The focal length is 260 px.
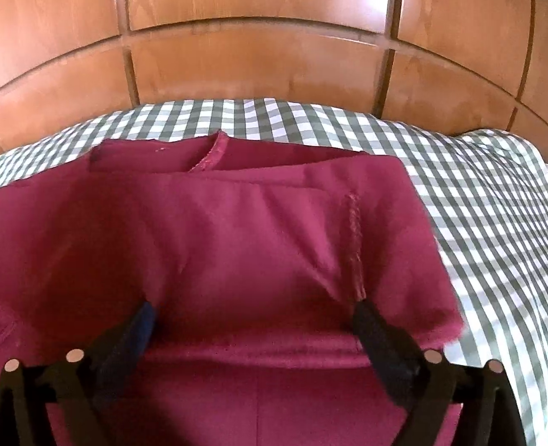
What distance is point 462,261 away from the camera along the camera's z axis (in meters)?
0.18

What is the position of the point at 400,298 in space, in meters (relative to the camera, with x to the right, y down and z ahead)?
(0.070, 0.040, 0.125)

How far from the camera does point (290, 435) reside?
0.08m

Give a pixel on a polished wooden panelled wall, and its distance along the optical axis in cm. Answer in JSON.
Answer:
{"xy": [253, 37], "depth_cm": 30.2}

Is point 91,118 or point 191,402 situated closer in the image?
point 191,402

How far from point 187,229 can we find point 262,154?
113 mm

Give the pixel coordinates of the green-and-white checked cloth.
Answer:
[495, 246]

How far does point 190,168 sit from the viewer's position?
20.9 centimetres

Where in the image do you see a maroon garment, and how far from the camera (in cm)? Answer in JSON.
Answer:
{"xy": [211, 255], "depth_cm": 13.9}

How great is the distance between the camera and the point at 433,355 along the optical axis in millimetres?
67

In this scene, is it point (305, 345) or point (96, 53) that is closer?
point (305, 345)

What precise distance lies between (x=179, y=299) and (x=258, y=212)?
0.07 metres

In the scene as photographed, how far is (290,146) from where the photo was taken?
23.9 centimetres

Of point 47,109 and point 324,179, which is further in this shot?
point 47,109

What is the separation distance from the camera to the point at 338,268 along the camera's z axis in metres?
0.14

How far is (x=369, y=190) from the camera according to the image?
0.599ft

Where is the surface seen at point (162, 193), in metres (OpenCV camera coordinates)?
(-0.075, -0.021, 0.160)

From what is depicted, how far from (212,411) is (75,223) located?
0.16m

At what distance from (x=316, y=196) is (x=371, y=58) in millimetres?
320

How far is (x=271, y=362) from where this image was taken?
0.344ft
